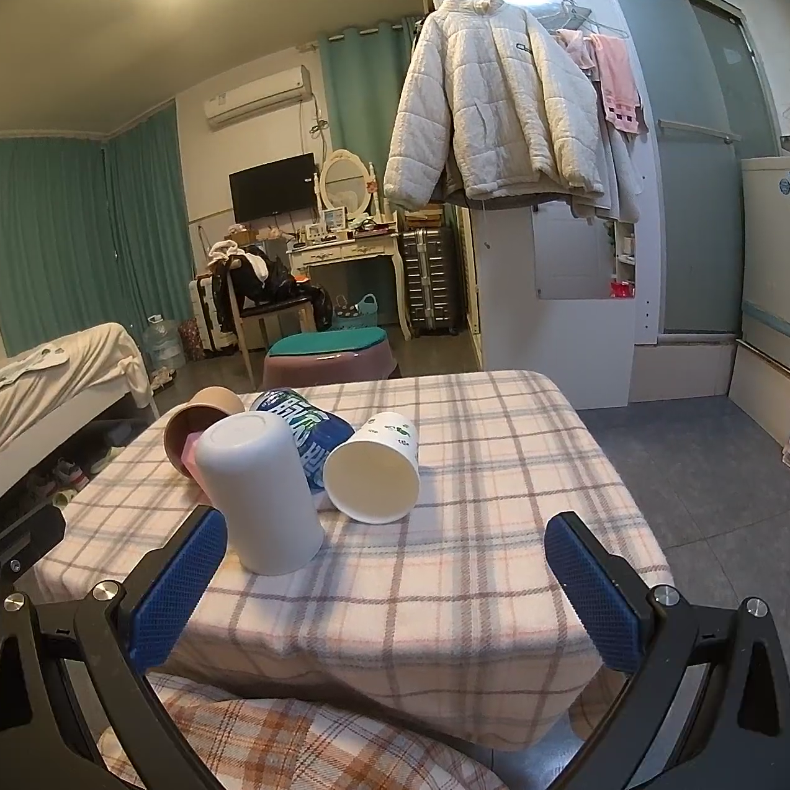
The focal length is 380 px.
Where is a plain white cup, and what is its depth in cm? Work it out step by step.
Location: (372, 471)
Edge pixels: (323, 470), (417, 466)
Size in the image = sqrt((417 - 323)^2 + (470 - 466)^2) = 94 px
Real size ≈ 7.0 cm
Depth = focal length * real size / size in the image = 380 * 7.0 / 94 = 28.3 cm
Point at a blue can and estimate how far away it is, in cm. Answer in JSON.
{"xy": [317, 429], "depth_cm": 31.4}
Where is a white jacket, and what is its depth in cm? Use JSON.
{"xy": [551, 102], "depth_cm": 76.8}
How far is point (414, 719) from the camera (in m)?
0.22
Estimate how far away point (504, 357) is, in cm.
135.8
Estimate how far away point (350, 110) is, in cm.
226.9
